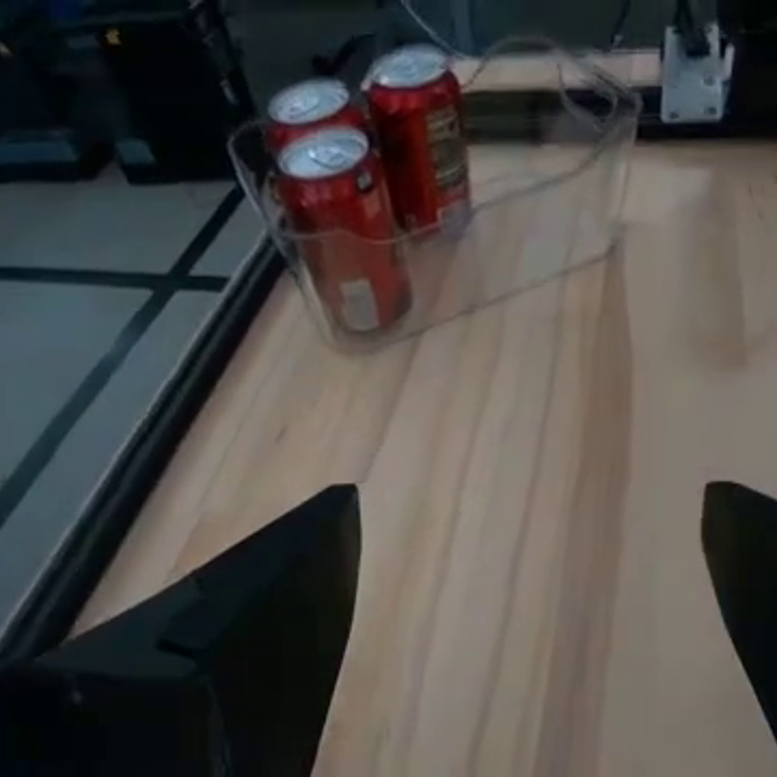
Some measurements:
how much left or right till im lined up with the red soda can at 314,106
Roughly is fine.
Left: 106 mm

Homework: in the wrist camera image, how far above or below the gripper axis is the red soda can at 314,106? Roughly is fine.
Up: 77 mm

